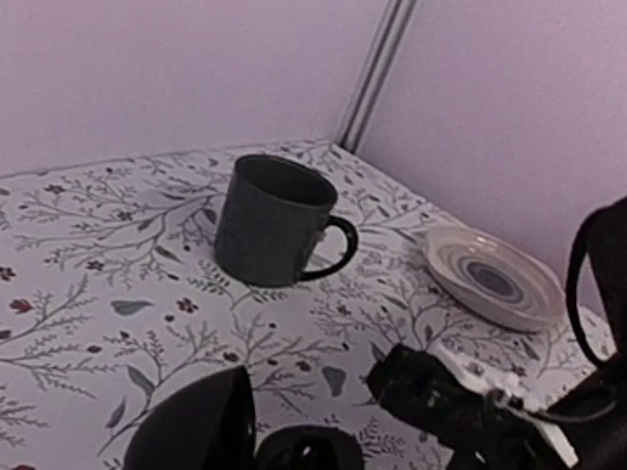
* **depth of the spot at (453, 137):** 87cm
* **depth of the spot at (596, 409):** 25cm
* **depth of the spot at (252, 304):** 48cm
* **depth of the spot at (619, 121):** 71cm
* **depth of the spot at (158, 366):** 38cm
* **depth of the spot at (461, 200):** 87cm
